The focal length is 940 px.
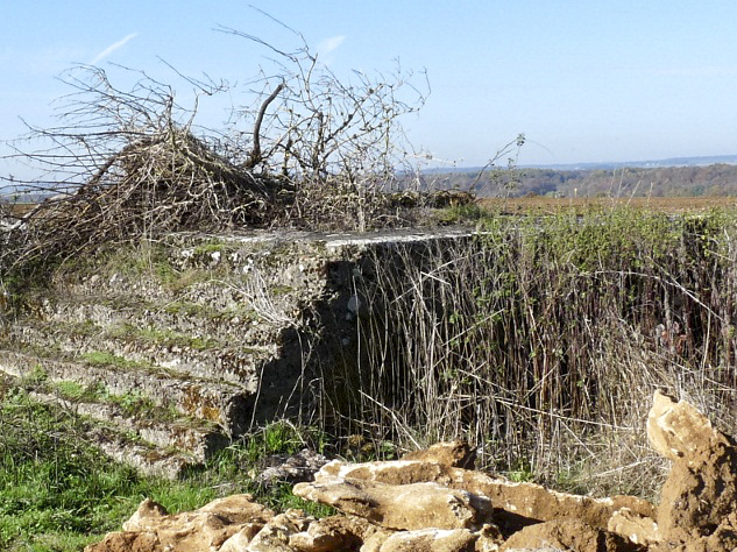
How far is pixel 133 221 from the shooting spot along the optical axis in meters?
8.65

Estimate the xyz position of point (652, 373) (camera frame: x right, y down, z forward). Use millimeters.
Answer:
(1815, 628, 6245)

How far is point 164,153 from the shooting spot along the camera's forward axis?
8.81 meters

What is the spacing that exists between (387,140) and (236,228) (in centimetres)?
185

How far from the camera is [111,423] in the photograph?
6.71 metres

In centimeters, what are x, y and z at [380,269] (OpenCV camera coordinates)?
(8, -5, 688)

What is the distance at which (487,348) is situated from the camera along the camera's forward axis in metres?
6.51

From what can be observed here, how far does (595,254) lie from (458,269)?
1.00 m

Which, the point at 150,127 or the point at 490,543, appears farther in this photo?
the point at 150,127

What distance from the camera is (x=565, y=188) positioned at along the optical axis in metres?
8.36

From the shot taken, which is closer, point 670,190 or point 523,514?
point 523,514

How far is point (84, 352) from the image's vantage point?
7.67 meters

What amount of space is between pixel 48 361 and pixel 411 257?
3.17 metres

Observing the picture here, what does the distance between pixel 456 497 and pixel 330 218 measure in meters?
5.05

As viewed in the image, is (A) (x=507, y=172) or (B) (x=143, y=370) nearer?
(B) (x=143, y=370)

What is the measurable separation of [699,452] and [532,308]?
2.96m

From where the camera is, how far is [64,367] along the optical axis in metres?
7.50

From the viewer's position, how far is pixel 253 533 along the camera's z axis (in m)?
4.33

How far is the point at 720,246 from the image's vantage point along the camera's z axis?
7107mm

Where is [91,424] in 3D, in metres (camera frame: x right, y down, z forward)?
(-2.03, 1.09, 6.76)

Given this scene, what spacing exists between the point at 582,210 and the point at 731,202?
1983 mm

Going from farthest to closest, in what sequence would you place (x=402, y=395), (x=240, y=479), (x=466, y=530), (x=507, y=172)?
1. (x=507, y=172)
2. (x=402, y=395)
3. (x=240, y=479)
4. (x=466, y=530)

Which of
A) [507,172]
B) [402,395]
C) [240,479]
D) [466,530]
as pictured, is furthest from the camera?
[507,172]
